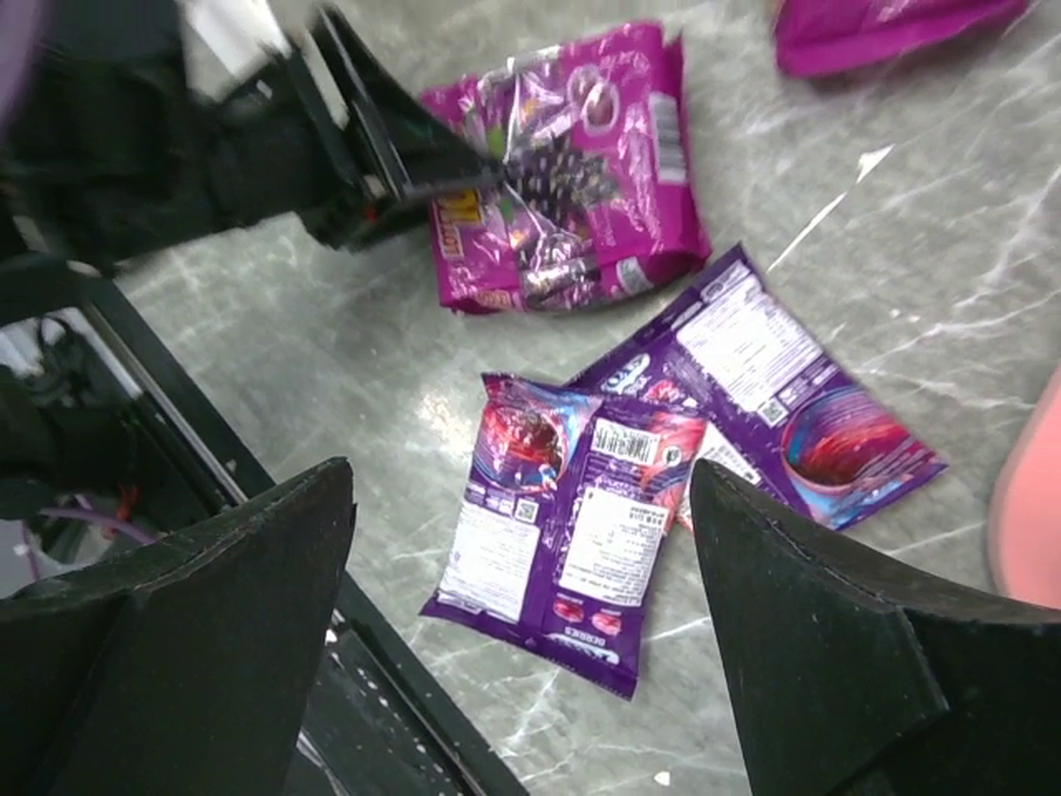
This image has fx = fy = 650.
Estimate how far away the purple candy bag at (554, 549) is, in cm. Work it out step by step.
Physical size ≈ 15.6 cm
Endpoints: (528, 649), (596, 394)
Apparent size = √((596 - 528)² + (649 - 394)²) = 264 px
Distance = focal length · physical size / apparent size = 650 · 15.6 / 264 = 38.4 cm
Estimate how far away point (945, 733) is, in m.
0.058
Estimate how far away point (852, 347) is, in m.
0.375
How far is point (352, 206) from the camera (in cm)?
32.8
